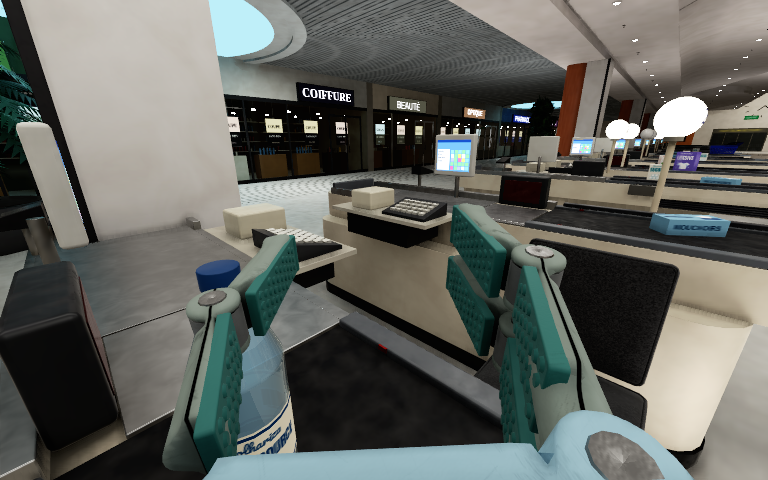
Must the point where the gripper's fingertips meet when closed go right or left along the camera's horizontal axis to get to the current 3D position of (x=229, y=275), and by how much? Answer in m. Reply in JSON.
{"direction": "left", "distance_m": 0.114}

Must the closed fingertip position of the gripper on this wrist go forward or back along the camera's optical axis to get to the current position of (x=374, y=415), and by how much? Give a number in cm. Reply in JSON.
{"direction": "forward", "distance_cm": 32.0}

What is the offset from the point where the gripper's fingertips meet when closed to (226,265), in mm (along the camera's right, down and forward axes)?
(-121, 9, 107)

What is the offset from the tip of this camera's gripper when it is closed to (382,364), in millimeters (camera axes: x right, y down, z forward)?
(2, 220, 423)

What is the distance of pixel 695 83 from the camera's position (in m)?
13.65

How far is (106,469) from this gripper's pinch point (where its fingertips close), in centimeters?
51.2

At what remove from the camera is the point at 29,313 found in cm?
38.1

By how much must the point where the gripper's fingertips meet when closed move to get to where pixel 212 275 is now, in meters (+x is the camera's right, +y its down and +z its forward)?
(-0.123, 0.015, 0.092)

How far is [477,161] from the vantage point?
63.516ft

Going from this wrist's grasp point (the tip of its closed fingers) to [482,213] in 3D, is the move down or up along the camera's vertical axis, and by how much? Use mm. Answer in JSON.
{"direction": "up", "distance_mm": 22}

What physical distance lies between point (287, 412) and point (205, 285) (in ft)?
0.47

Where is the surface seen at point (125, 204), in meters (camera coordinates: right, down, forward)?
(-1.151, -0.158, 1.326)

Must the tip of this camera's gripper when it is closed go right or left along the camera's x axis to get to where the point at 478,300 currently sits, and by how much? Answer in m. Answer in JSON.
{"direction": "right", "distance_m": 0.040}

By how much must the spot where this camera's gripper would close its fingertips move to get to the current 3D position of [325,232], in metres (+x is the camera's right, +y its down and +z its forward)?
(-0.481, -0.073, 2.340)

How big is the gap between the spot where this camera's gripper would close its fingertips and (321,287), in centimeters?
267.9

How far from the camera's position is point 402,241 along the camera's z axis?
1638 mm

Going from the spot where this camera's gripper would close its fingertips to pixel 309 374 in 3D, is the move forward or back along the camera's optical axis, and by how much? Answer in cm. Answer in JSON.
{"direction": "forward", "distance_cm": 40.1}

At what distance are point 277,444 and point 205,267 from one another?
171 millimetres

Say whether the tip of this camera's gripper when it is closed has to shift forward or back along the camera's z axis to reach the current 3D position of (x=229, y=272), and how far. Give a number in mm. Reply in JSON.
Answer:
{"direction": "forward", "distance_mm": 98}

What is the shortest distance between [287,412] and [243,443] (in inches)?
1.67
